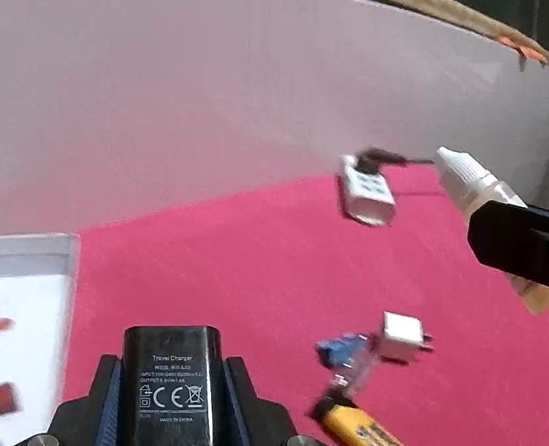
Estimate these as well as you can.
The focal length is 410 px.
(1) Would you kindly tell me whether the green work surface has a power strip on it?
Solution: There is a power strip on it, but the surface is bright pink rather than green.
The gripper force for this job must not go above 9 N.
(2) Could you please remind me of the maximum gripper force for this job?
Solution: The maximum gripper force for this job is 9 N.
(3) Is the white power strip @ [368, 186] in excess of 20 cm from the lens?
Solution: Yes
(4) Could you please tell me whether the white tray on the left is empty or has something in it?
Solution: It has something in it
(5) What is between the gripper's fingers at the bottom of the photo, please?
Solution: A black travel charger
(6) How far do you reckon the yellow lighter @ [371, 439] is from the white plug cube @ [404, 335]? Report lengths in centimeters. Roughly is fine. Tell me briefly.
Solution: Around 9 cm, point to point.
